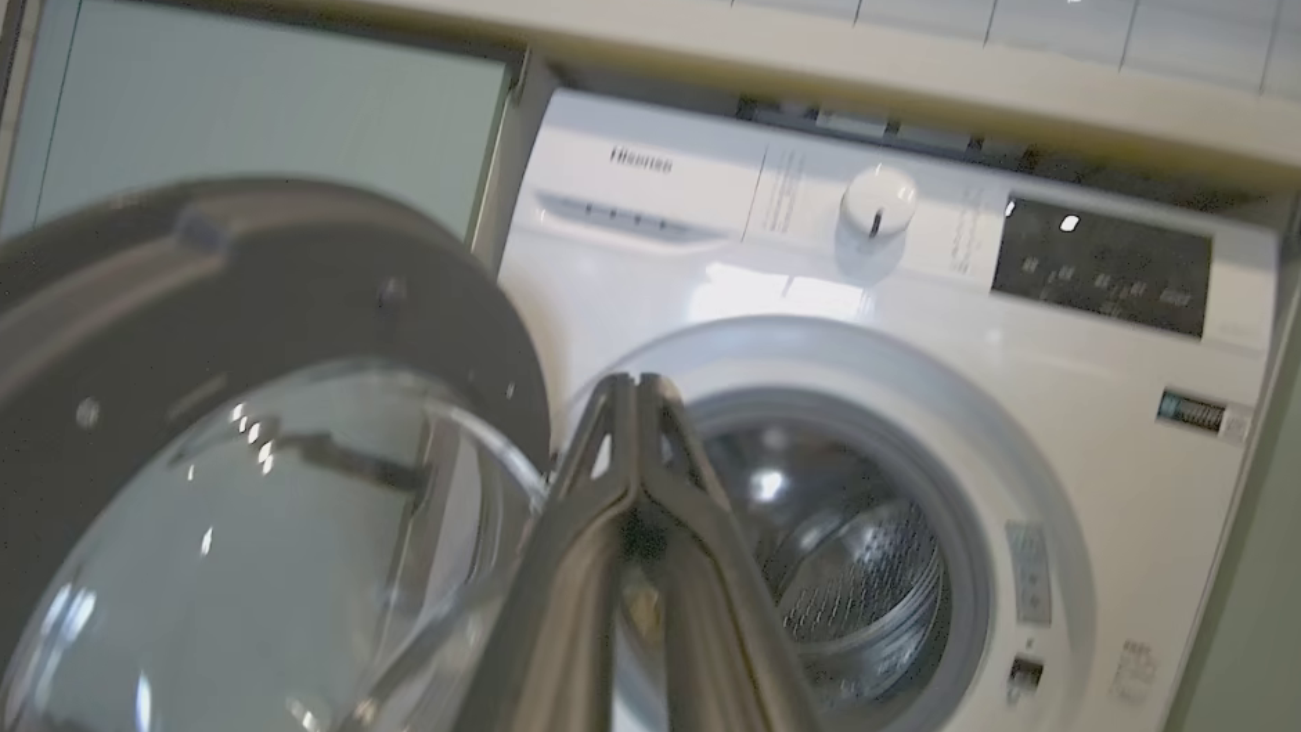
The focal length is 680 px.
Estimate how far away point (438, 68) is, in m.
0.591
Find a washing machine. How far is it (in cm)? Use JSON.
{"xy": [955, 341], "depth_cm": 49.6}
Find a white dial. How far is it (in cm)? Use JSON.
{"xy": [882, 193], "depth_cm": 50.4}
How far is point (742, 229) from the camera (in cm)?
53.3
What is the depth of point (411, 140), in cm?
60.4
